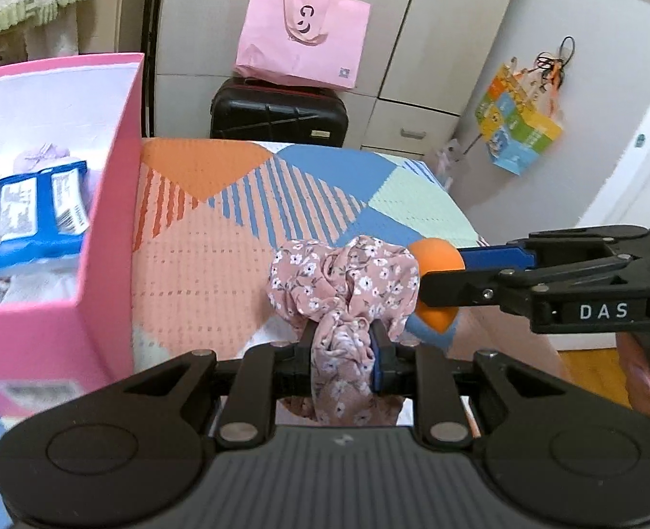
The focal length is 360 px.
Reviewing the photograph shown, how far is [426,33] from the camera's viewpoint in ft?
2.974

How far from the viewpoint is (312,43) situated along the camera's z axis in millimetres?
776

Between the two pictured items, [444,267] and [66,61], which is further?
[66,61]

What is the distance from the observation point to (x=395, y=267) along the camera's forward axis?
0.510 feet

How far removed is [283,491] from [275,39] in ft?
3.036

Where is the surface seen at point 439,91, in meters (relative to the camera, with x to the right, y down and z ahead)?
(0.384, -0.583, 1.075)

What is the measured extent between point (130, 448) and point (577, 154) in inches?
37.48

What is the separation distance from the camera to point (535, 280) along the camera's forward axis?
13.4 cm

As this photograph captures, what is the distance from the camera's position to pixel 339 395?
0.365ft

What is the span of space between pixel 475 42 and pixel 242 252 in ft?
3.680

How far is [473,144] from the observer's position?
1.118 m

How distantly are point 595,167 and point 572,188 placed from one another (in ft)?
0.289

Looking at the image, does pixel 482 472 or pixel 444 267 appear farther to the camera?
pixel 444 267

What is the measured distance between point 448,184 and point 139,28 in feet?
3.983

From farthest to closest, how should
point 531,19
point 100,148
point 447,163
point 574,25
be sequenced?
1. point 447,163
2. point 531,19
3. point 574,25
4. point 100,148

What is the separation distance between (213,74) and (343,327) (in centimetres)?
101.1

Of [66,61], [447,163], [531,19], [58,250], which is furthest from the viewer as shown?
[447,163]

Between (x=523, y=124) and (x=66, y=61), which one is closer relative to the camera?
(x=66, y=61)

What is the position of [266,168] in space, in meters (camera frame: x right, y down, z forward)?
(-0.062, -0.100, 0.368)

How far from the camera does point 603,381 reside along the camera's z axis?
1.074 metres

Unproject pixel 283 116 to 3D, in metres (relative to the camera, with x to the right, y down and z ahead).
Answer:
(-0.105, -0.358, 0.822)

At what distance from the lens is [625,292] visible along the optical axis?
10.3 cm

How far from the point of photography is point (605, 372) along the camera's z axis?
3.648 ft
